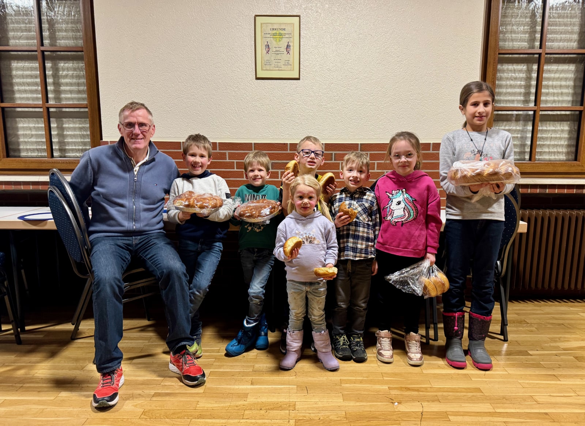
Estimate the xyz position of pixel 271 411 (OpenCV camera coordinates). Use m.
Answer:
(-0.10, 0.95, 1.77)

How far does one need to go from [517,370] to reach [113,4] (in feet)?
12.2

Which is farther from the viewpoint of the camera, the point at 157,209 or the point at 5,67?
the point at 5,67

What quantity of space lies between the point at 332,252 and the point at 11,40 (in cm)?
315

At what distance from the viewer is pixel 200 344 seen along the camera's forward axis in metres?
2.34

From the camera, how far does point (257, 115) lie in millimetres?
2967

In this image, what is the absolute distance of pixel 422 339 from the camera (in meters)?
2.54

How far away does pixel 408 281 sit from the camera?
2.12 m

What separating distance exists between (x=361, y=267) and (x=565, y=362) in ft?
4.49

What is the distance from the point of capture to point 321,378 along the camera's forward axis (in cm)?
205

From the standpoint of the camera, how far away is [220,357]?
2.28m

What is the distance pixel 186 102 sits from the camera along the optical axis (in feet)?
9.66

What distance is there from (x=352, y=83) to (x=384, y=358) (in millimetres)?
2027

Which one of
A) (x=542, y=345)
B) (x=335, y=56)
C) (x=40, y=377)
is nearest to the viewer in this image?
(x=40, y=377)

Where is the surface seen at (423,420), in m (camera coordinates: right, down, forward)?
(0.61, 0.97, 1.72)

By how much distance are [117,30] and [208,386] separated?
2.65 m

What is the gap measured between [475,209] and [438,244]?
28 centimetres

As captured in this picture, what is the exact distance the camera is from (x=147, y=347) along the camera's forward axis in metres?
2.39

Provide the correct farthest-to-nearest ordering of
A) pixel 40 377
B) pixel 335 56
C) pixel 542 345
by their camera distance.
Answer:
pixel 335 56 > pixel 542 345 > pixel 40 377

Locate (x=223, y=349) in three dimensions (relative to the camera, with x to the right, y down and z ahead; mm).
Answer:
(-441, 875, 2375)

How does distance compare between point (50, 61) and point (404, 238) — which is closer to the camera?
point (404, 238)

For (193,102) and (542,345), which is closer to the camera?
(542,345)

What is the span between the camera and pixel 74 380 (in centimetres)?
203
